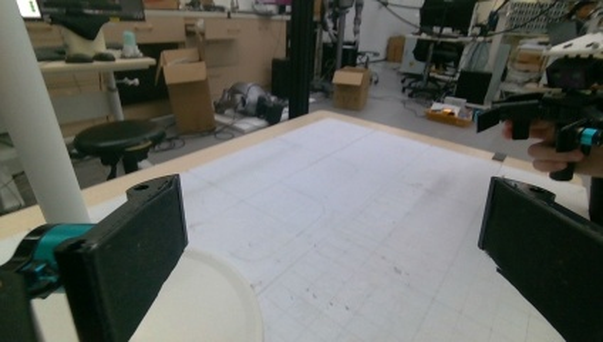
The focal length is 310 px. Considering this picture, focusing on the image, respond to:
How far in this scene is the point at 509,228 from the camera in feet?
0.263

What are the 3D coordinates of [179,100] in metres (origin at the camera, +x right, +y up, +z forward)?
(-0.885, 0.513, 2.236)

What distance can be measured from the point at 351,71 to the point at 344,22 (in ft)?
2.794

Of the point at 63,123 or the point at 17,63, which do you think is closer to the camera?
the point at 17,63

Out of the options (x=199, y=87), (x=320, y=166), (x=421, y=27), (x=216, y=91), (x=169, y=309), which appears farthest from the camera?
(x=421, y=27)

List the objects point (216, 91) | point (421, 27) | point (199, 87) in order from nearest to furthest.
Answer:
1. point (199, 87)
2. point (216, 91)
3. point (421, 27)

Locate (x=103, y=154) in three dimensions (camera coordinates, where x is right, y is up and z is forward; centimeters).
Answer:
(-69.8, 5.8, 107.6)

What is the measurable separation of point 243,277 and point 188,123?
89.41 inches

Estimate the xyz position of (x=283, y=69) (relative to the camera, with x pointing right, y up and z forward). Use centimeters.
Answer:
(-18.9, 105.9, 320.9)

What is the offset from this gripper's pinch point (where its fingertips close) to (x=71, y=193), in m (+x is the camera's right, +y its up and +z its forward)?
(-0.129, -0.004, 0.046)

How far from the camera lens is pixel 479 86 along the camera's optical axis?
3.171m

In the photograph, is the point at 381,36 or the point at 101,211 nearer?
the point at 101,211

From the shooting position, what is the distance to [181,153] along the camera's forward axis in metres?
2.074

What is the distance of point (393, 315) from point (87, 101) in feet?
6.585

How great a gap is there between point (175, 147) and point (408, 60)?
12.750 ft

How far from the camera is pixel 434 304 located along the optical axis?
0.906 feet

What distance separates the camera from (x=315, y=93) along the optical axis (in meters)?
3.665

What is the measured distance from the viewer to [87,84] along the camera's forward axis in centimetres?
175.1

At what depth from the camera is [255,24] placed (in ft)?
9.871

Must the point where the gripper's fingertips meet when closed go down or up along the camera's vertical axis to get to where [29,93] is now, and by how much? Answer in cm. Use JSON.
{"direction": "up", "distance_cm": 4.2}

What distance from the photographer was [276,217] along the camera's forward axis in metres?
0.383

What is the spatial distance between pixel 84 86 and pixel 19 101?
6.588ft

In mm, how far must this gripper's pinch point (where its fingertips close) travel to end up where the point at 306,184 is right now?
346

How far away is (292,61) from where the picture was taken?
1.520 meters

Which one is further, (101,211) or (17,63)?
(101,211)

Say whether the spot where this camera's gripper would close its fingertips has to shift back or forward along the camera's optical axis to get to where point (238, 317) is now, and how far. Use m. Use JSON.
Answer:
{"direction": "forward", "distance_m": 0.130}

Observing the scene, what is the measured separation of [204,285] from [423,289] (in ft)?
0.660
